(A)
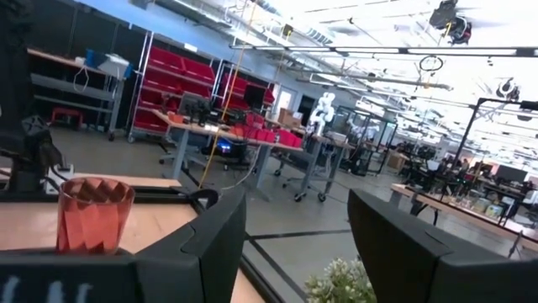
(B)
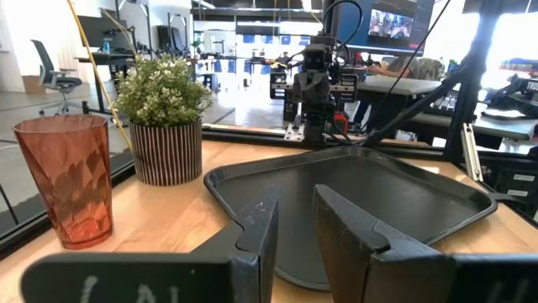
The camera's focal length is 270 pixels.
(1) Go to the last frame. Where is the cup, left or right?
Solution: left
